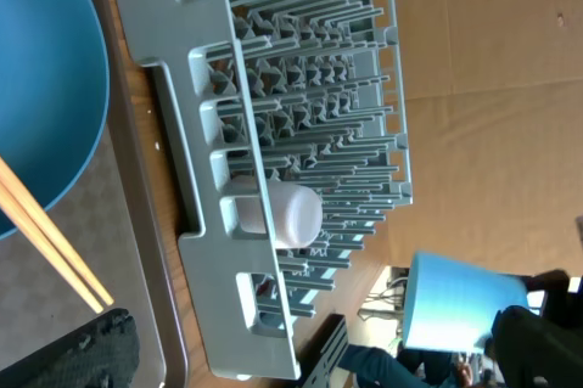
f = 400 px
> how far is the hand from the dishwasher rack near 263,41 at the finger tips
Approximately 0.293 m.
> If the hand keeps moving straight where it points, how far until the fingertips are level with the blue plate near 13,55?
Approximately 0.175 m.
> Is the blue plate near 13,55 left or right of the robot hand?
Left.
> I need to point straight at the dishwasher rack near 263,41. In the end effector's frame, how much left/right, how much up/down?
Left: 0.042 m / up: 0.036 m.
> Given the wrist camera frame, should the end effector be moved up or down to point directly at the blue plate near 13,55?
Up.
